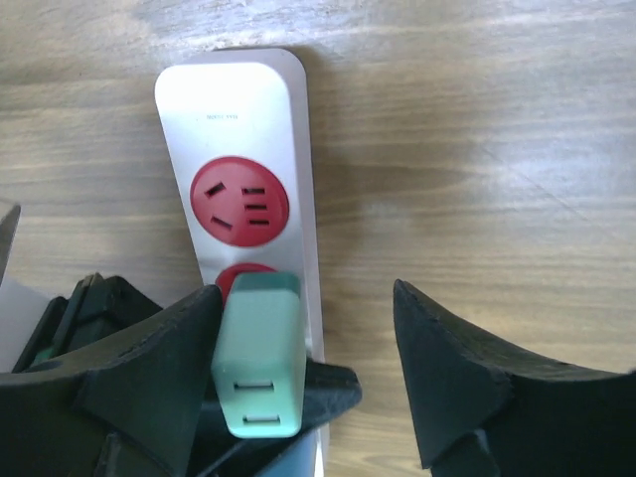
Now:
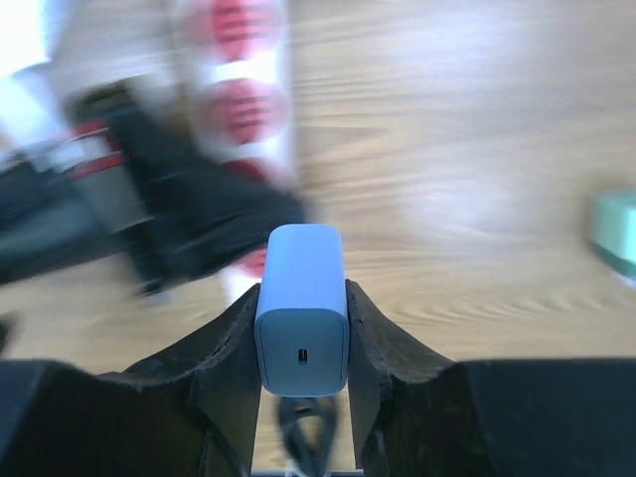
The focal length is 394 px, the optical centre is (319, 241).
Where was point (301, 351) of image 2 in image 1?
moved
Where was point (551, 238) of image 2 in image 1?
out of view
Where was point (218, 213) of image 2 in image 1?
moved
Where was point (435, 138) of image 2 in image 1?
[552, 335]
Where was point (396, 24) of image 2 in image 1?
[511, 204]
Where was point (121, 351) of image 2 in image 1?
hidden
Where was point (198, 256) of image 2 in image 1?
moved
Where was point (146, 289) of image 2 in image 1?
moved
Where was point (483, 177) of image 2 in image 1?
hidden
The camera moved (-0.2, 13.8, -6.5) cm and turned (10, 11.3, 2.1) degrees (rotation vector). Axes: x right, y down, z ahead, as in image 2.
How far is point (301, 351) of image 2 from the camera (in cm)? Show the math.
Match in image 1: it moved, so can't triangulate
Depth by eye ≈ 12.4 cm
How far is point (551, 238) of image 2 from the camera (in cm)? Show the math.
Match in image 1: out of view, so can't triangulate
Depth by eye ≈ 27.2 cm
